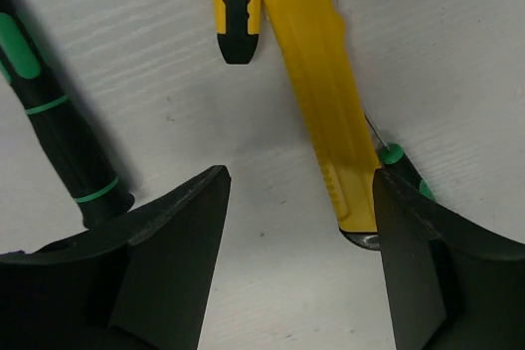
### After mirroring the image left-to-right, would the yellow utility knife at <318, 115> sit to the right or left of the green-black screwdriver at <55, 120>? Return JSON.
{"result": "left"}

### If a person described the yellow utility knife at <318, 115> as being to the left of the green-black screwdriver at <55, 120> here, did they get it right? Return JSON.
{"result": "no"}

